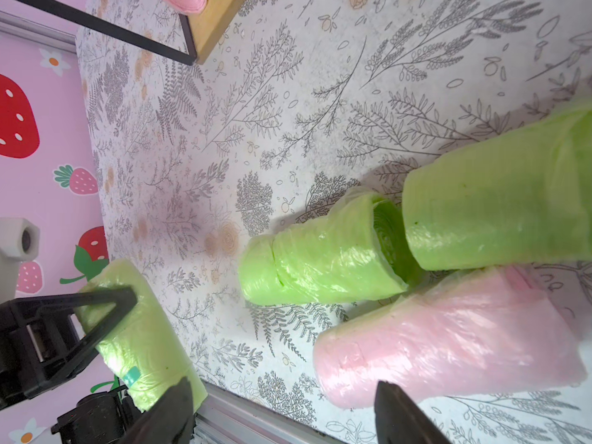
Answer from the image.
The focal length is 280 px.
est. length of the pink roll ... 0.136 m
